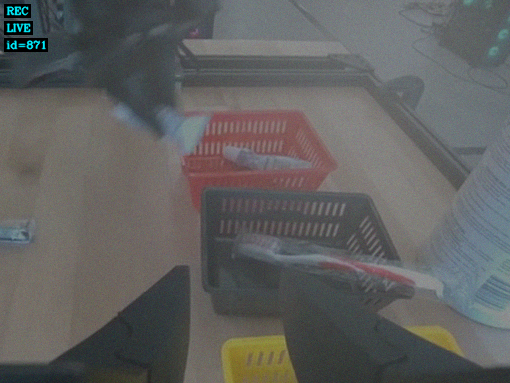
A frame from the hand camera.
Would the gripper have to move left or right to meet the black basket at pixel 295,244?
right

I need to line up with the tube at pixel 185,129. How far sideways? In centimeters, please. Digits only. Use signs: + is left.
+2.5

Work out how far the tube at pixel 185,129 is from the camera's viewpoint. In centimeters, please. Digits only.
32.5

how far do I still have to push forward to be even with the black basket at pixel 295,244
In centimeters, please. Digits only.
20.9

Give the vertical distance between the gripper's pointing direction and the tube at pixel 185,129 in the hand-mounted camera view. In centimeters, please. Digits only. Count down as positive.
-0.9

